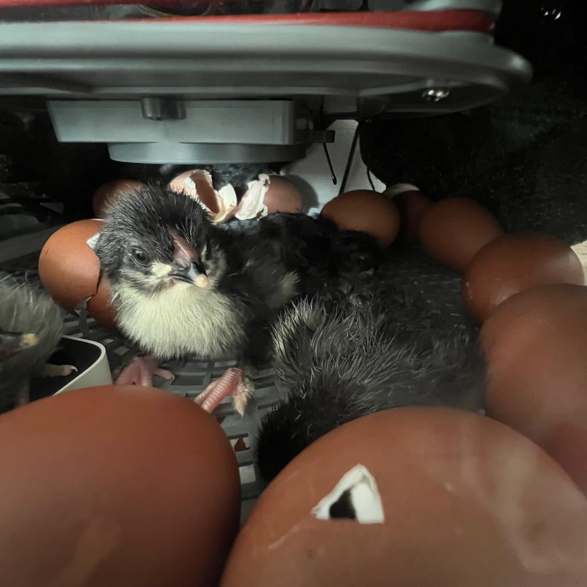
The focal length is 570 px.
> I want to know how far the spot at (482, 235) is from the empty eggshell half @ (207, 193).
159 millimeters
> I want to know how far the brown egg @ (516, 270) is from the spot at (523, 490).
126 millimeters
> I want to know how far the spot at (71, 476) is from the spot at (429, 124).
294 millimeters
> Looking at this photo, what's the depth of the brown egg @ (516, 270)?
259 millimeters
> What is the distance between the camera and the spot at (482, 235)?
313 millimeters
